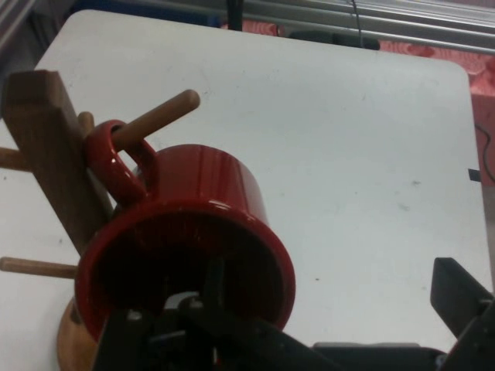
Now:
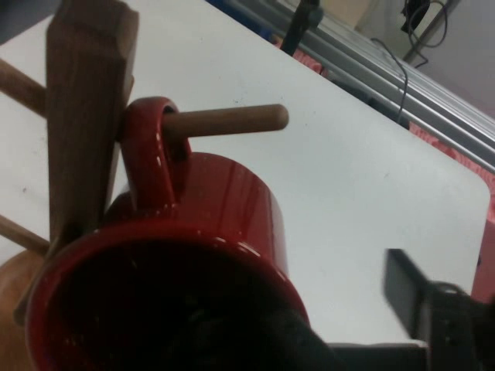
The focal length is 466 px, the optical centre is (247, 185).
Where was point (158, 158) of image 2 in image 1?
[120, 166]
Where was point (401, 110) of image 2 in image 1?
[361, 32]
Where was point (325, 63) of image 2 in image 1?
[277, 22]
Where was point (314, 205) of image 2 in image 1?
[308, 152]
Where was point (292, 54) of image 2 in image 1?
[241, 28]
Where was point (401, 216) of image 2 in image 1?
[391, 128]
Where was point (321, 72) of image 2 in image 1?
[277, 31]
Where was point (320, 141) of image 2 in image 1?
[293, 94]
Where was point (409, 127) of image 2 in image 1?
[379, 45]
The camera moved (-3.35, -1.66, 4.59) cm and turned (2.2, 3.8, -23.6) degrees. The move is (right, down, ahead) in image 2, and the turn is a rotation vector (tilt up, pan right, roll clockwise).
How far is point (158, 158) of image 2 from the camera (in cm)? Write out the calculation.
Match in image 1: (120, 166)
Lens distortion: small
With the camera's turn undone = (120, 166) rotated by (-2.2, -3.8, 23.6) degrees = (102, 127)
Parallax in x = 102 - 158 = -56 px
Pixels from centre = 102 - 247 = -145 px
Depth = (focal length * move right - pixels from centre * move ahead) / parallax = (466 * (-3.35) - (-145) * 4.59) / (-56) = (-1561.1 - (-665.55)) / (-56) = -895.55 / (-56) = 16.0 cm
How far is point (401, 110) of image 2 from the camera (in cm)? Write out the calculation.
Match in image 1: (361, 32)
Lens distortion: small
With the camera's turn undone = (361, 32) rotated by (-2.2, -3.8, 23.6) degrees = (375, 104)
Parallax in x = 375 - 401 = -26 px
Pixels from centre = 375 - 247 = 128 px
Depth = (focal length * move right - pixels from centre * move ahead) / parallax = (466 * (-3.35) - 128 * 4.59) / (-26) = (-1561.1 - 587.52) / (-26) = -2148.62 / (-26) = 82.6 cm
